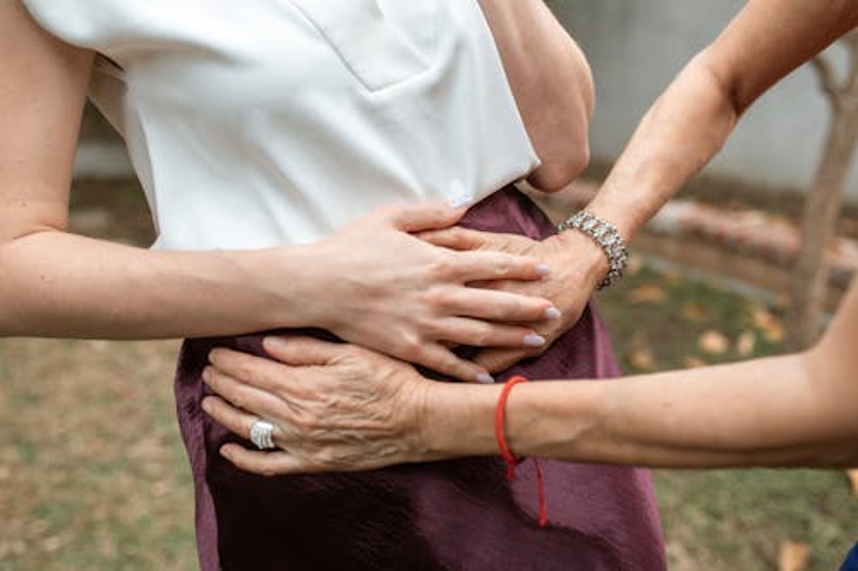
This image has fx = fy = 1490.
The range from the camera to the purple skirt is 99.4 cm.
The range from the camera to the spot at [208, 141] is 97.5 cm.
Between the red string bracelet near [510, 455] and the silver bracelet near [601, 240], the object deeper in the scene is the silver bracelet.
